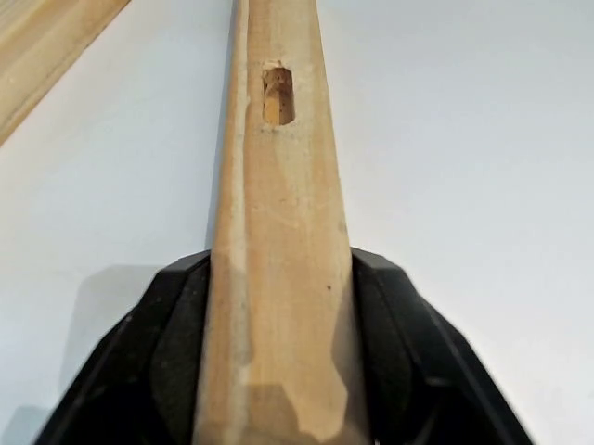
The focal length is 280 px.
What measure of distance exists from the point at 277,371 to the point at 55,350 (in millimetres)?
79

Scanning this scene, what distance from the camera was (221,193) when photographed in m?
0.095

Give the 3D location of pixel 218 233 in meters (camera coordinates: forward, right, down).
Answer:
(0.088, -0.023, -0.002)

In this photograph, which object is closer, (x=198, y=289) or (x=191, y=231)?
(x=198, y=289)

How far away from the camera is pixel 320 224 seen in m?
0.090

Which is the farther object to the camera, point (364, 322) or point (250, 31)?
point (250, 31)

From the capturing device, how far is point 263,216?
0.089 meters

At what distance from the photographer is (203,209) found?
11.9 centimetres

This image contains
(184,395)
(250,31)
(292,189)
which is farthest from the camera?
(250,31)

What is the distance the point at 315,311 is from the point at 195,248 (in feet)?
0.193

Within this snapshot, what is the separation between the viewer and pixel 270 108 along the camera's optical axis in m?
0.116

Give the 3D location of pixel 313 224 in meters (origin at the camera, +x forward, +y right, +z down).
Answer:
(0.090, 0.007, -0.004)

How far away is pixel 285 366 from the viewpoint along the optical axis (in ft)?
0.230

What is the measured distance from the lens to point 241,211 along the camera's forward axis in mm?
90

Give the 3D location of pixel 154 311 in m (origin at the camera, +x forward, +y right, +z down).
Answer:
(0.063, -0.031, 0.016)

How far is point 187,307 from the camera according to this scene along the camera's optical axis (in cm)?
6.9

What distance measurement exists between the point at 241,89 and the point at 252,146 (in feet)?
0.099

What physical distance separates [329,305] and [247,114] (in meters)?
0.077

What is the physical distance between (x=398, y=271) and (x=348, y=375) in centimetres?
2.9

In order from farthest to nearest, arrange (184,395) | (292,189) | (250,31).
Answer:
(250,31) > (292,189) > (184,395)

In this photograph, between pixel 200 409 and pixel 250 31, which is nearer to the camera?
pixel 200 409

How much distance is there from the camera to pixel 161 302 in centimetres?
6.5

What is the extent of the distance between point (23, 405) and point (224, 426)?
0.240ft
